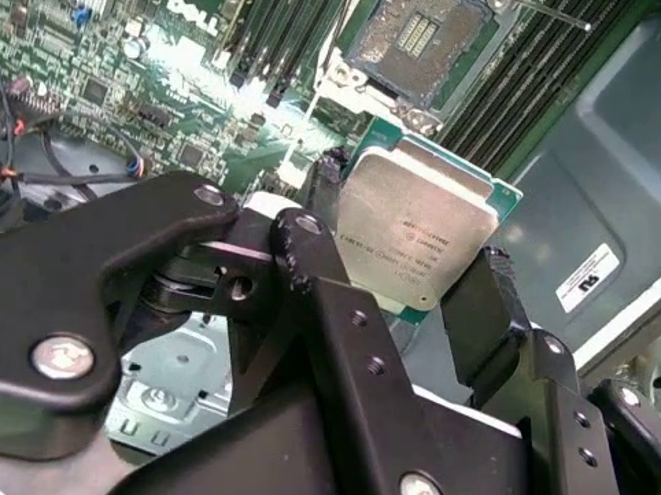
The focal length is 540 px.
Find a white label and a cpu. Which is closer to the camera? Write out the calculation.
White label: at (587, 279), depth ≈ 22.2 cm
Cpu: at (418, 218), depth ≈ 14.4 cm
Comparison: 14.4 < 22.2
Answer: cpu
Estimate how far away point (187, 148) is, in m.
0.307
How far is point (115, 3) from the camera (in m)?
0.264
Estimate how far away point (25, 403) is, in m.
0.055
